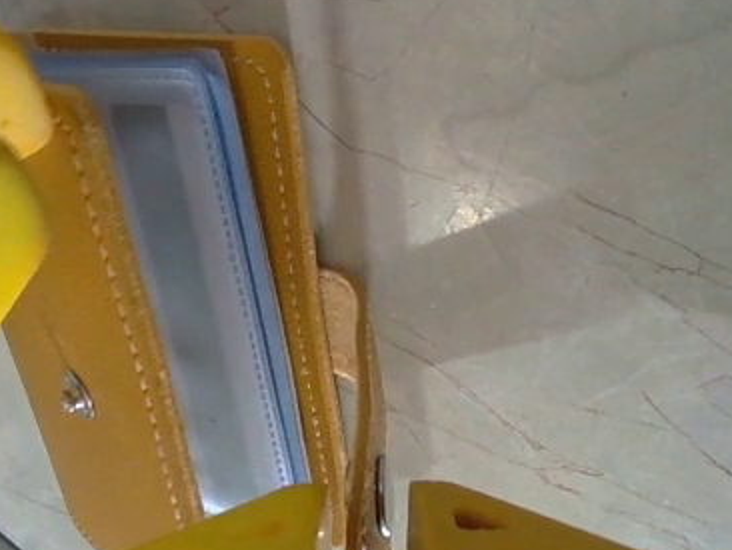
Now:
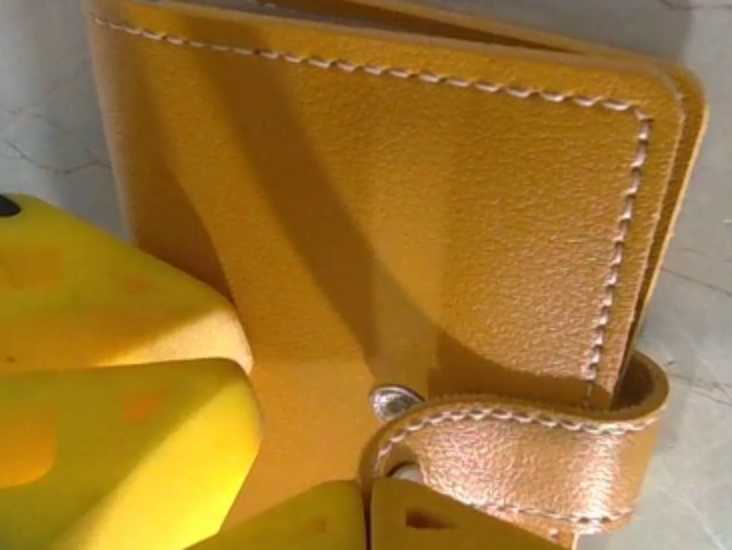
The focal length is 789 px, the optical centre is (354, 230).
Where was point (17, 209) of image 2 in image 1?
moved
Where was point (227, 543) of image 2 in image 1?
on the gripper
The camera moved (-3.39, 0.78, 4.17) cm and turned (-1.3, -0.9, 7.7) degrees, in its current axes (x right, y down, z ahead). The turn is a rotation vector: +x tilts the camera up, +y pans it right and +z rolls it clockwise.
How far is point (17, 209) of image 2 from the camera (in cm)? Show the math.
Match in image 1: it moved, so can't triangulate
Depth ≈ 11.1 cm
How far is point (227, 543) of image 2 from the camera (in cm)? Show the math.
Match in image 1: it moves with the camera, so can't triangulate
Depth ≈ 7.5 cm
